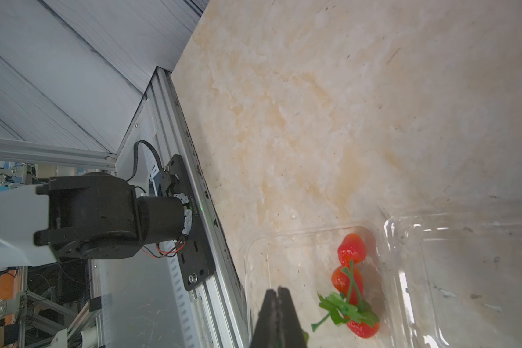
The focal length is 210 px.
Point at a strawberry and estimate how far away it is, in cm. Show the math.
Pixel: (352, 248)
Opposite edges: (338, 253), (364, 244)
Span in pixels = √((364 - 338)² + (253 - 244)²) = 28 px
Actual span ≈ 2.1 cm
Depth = focal length · actual span / span in pixels = 210 · 2.1 / 28 = 15.8 cm
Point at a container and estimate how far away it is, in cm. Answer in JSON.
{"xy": [470, 277], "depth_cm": 13.1}
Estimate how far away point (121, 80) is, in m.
0.414
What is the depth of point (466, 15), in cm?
14.3
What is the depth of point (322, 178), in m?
0.197
